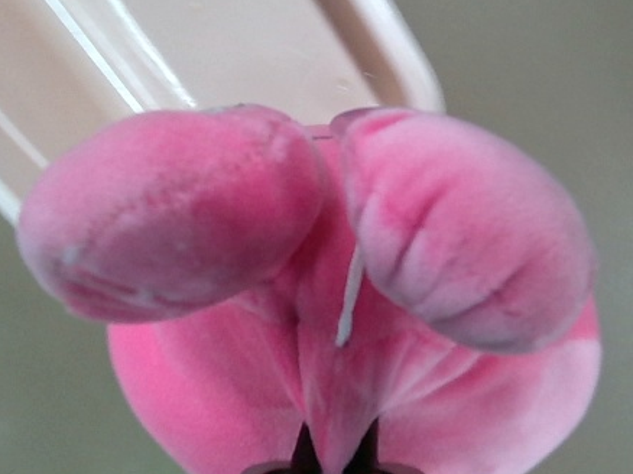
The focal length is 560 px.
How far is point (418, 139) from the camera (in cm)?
13.1
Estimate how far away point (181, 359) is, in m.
0.144
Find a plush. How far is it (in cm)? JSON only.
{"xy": [383, 265], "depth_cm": 12.0}
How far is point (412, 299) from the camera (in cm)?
12.1
